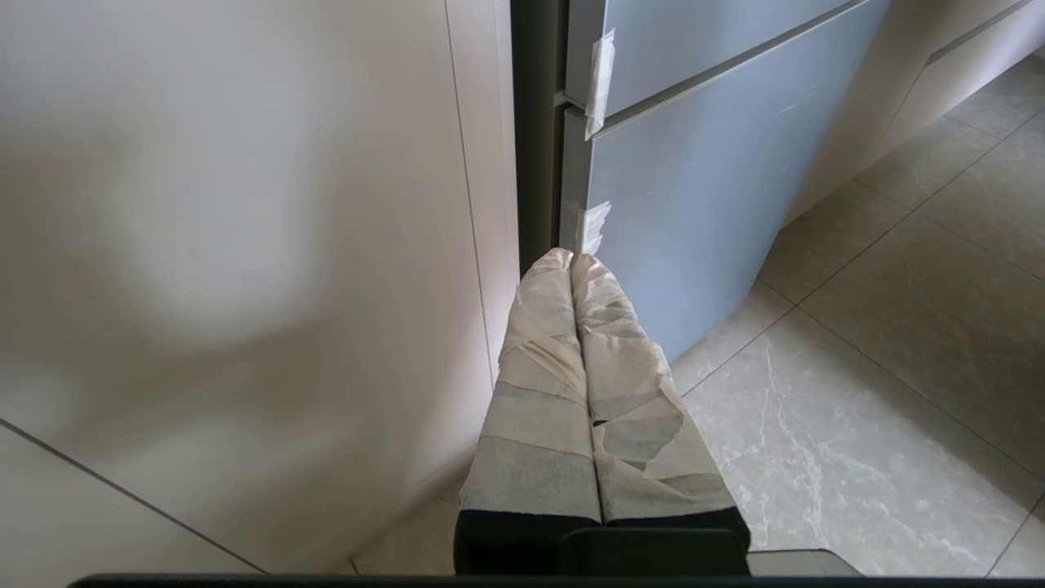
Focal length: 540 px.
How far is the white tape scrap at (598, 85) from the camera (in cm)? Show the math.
True size ≈ 9.5 cm
Edges: (593, 133), (605, 34)
Apparent size = √((605 − 593)² + (133 − 34)²) = 100 px
Depth = focal length × true size ÷ apparent size = 540 × 9.5 ÷ 100 = 51.3 cm
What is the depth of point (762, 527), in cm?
104.8
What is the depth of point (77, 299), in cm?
39.5
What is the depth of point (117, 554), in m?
0.599
